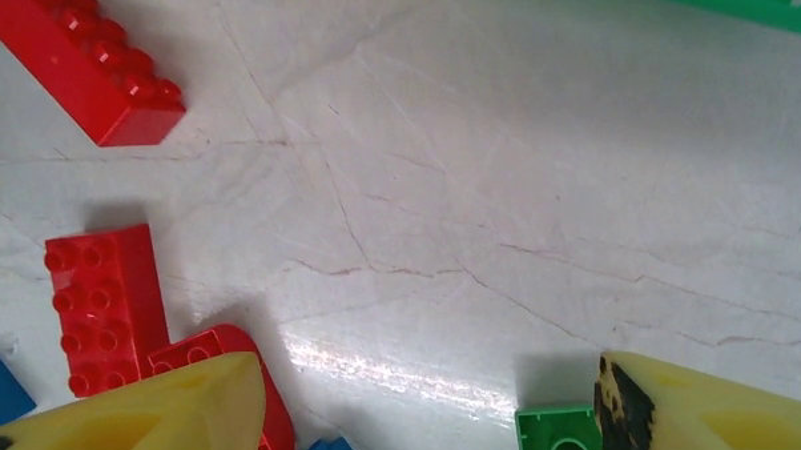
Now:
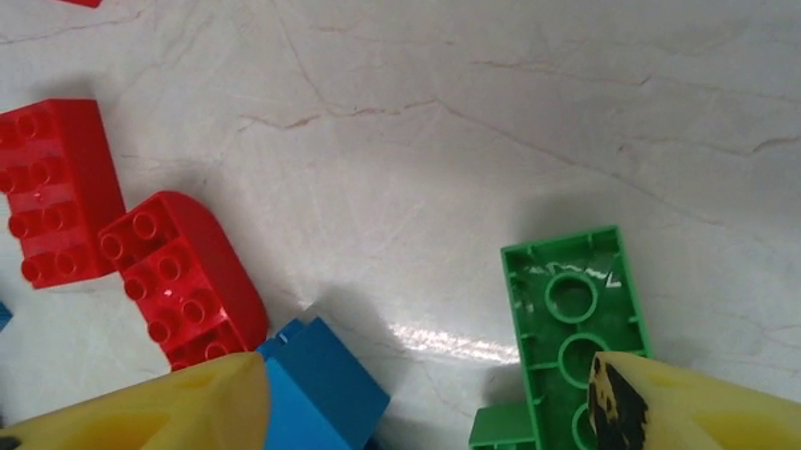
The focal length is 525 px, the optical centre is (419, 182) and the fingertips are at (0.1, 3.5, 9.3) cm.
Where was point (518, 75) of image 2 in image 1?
[536, 259]
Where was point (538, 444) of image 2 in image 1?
out of view
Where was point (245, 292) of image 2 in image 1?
[279, 415]
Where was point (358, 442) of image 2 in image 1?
out of view
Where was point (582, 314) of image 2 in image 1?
out of view
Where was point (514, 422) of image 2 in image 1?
out of view
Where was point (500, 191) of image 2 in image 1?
[513, 351]
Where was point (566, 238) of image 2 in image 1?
[570, 414]
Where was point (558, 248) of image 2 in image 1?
[562, 418]
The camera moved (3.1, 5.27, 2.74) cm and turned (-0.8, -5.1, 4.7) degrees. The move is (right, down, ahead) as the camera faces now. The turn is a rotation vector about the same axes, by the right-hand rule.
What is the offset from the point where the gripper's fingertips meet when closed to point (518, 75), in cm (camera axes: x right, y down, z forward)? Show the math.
Same point in image 1: (536, 259)
Lens distortion: small
Corrected for the turn = (536, 259) rotated by (0.8, 5.1, -4.7) degrees = (592, 241)
Disparity in y = 241 - 75 = 166 px
Pixels from centre = 241 - 182 = 59 px
Depth = (focal length × move down - pixels from centre × move ahead) / disparity = (525 × 5.27 - 59 × 2.74) / 166 = (2766.75 - 161.66) / 166 = 2605.09 / 166 = 15.7 cm
Right of the camera = (x - centre x) × depth / focal length = (518 - 419) × 15.7 / 525 = 3.0 cm
Down from the camera = (y - centre y) × depth / focal length = (75 - 182) × 15.7 / 525 = -3.2 cm
Offset = (right, down, depth) - fingertips = (3.0, -3.2, 15.7) - (0.1, 3.5, 9.3) = (2.9, -6.7, 6.4) cm
Between the fingers? no
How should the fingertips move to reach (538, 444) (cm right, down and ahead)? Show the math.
Same point in image 1: out of view, so can't triangulate
Depth ≈ 13.5 cm
Right of the camera = (x - centre x) × depth / focal length = (538 - 419) × 13.5 / 525 = 3.1 cm
Down from the camera = (y - centre y) × depth / focal length = (444 - 182) × 13.5 / 525 = 6.7 cm
Offset = (right, down, depth) - fingertips = (3.1, 6.7, 13.5) - (0.1, 3.5, 9.3) = (3.0, 3.2, 4.2) cm
Between the fingers? no
